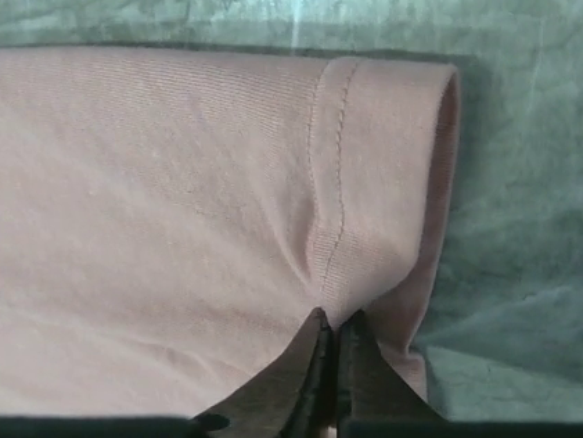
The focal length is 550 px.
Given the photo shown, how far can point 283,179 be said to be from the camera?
5.38 inches

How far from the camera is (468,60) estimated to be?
0.11 meters

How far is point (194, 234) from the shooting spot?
6.41 inches

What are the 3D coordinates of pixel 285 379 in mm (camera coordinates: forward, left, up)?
(92, 1, -27)

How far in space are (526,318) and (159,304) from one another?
0.12m

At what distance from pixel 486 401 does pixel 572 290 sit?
4.3 cm

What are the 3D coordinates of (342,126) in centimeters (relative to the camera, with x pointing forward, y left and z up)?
(12.2, -1.2, 2.0)

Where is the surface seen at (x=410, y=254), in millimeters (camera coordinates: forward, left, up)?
(126, -28, -8)

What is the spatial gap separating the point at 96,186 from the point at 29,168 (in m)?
0.03

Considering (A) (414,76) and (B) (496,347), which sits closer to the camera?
(A) (414,76)

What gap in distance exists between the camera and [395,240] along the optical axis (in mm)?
126

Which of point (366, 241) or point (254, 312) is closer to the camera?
point (366, 241)

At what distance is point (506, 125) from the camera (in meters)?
0.11

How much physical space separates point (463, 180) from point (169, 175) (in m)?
0.08

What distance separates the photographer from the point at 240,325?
172 millimetres

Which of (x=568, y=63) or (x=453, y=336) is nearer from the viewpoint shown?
(x=568, y=63)

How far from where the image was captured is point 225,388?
0.19 m

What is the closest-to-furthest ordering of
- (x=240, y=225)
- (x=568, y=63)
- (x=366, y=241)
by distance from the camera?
(x=568, y=63) → (x=366, y=241) → (x=240, y=225)

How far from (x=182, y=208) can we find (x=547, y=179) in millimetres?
99

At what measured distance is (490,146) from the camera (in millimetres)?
115

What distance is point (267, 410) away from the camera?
3.08 inches

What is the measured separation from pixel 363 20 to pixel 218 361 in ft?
0.39

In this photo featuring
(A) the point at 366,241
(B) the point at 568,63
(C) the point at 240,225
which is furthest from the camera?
(C) the point at 240,225
